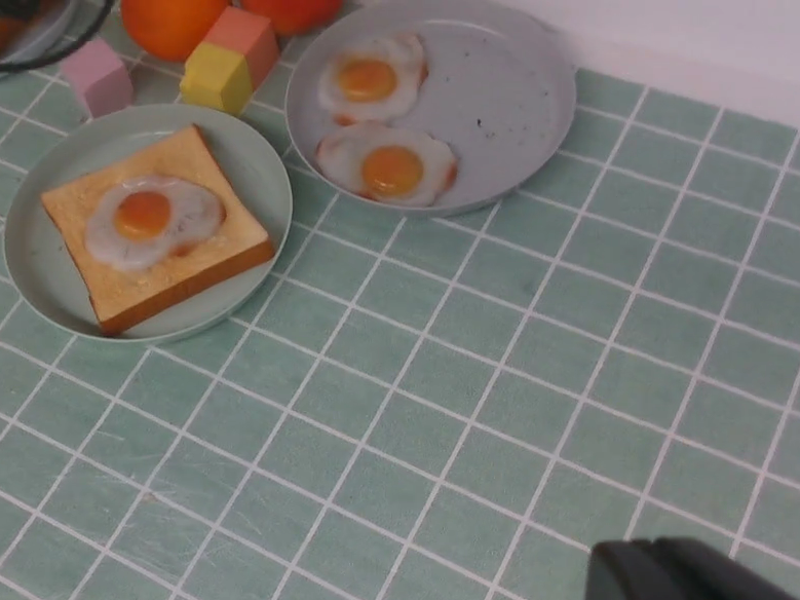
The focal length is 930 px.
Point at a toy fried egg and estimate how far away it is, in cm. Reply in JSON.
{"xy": [156, 214], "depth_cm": 58.2}
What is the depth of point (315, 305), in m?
0.571
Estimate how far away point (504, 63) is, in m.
0.635
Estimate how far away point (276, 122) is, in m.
0.644
